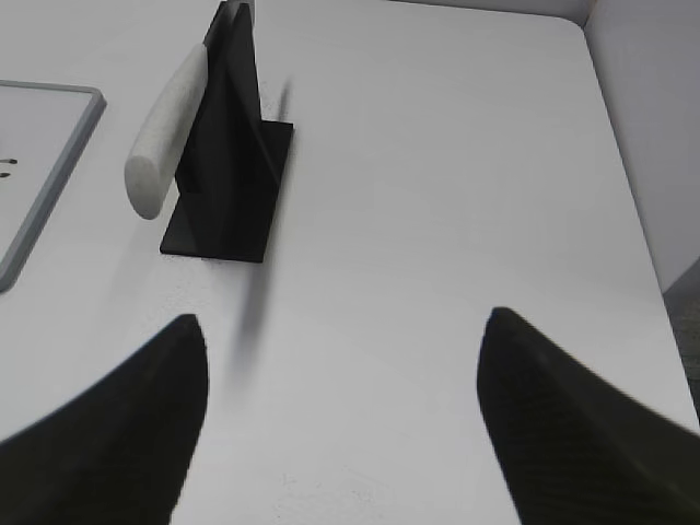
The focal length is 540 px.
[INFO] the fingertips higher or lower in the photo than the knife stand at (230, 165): lower
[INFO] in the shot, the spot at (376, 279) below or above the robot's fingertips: above
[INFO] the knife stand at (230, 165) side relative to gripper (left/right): left
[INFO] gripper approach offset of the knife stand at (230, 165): 284 millimeters
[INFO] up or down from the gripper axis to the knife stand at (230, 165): down
